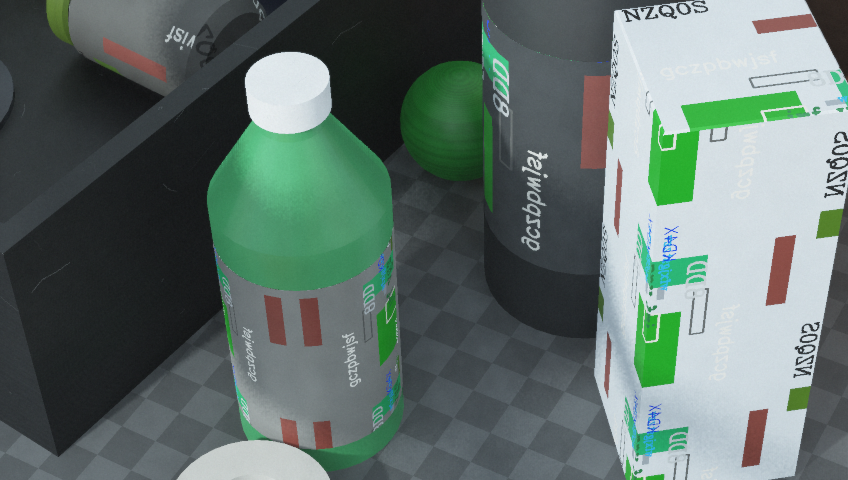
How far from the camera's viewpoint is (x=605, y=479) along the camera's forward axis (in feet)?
2.42

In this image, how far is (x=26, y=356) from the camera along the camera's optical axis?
71.5 cm

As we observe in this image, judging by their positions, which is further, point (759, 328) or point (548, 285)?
point (548, 285)

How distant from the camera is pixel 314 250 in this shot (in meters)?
0.66

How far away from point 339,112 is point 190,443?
17.0 cm

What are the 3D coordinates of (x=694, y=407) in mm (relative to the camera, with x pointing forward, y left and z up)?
(695, -104, -64)

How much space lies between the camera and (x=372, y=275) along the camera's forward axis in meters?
0.68

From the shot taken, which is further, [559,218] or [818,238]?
[559,218]

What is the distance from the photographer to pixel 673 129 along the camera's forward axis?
0.59 metres

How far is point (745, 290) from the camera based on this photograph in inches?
25.72

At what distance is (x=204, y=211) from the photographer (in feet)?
2.53

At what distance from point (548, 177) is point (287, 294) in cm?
12.6

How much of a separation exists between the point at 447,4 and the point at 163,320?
0.696 ft

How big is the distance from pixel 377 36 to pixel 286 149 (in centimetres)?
19.1

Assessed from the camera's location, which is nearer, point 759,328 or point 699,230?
point 699,230

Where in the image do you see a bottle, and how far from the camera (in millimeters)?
[308,271], 664 millimeters

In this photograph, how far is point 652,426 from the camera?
2.294ft

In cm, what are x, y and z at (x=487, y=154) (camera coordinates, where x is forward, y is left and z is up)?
(76.2, -2.7, 3.6)
